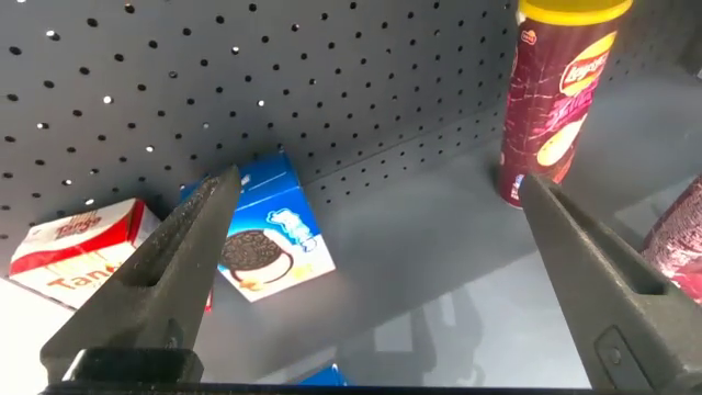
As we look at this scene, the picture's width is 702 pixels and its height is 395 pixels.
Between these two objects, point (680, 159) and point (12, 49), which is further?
point (680, 159)

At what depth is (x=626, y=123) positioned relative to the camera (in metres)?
0.444

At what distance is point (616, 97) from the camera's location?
0.475m

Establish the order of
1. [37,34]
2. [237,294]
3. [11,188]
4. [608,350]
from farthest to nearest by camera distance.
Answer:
[237,294], [11,188], [37,34], [608,350]

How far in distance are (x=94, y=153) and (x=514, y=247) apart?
39.1cm

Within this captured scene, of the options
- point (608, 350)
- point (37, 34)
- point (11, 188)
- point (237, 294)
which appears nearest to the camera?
point (608, 350)

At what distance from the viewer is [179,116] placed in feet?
0.953

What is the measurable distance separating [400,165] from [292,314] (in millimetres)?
210

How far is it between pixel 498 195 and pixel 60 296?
1.449 ft

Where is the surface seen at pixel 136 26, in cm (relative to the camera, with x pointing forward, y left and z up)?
(23.8, 14.4, 11.8)

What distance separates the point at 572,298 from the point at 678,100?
543 millimetres

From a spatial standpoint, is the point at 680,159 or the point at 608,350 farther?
the point at 680,159

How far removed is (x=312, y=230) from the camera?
313 mm

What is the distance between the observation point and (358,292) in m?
0.355

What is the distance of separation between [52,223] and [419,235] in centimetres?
34.3

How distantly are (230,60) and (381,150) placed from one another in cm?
18.6

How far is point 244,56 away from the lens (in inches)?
10.89

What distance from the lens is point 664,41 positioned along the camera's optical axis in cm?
44.4

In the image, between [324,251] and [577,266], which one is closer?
[577,266]

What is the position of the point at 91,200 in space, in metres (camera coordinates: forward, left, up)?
(0.312, 0.229, 0.001)

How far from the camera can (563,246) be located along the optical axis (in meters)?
0.092

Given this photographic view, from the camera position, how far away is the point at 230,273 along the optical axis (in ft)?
1.052

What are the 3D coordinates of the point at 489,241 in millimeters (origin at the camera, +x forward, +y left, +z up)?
(366, -146, -42)
